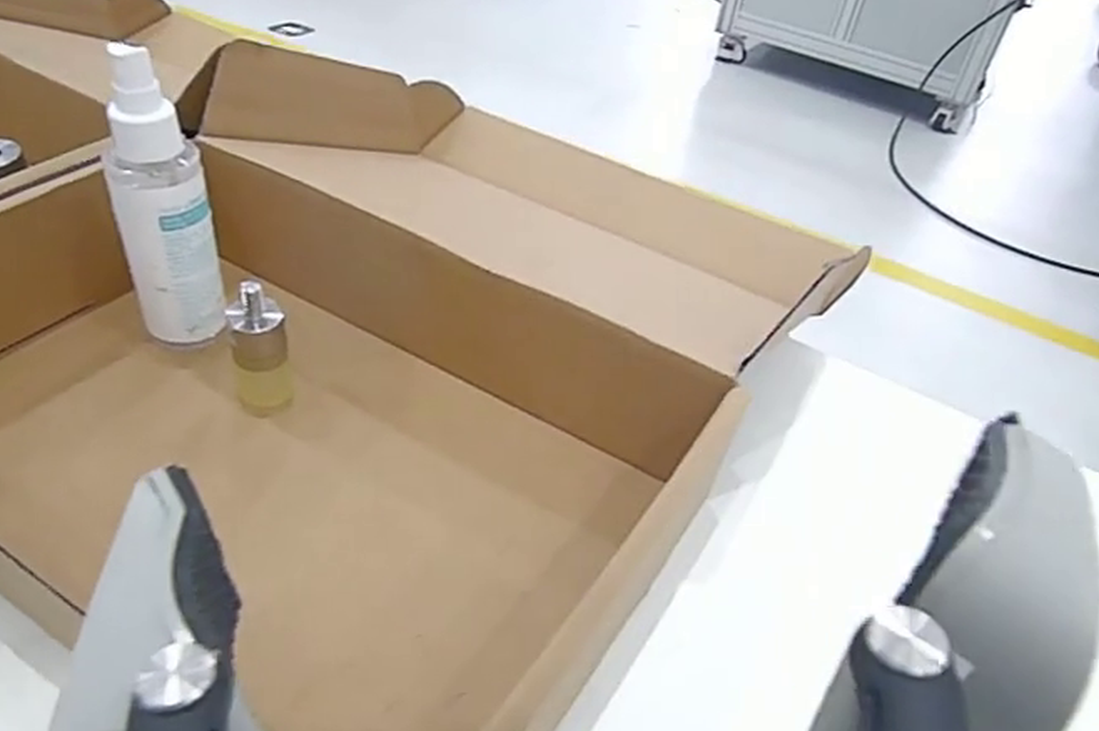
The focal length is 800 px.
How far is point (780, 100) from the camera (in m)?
2.698
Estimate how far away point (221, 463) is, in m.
0.347
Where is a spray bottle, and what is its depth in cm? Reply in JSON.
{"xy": [156, 169], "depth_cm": 33.1}
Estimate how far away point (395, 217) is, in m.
0.383
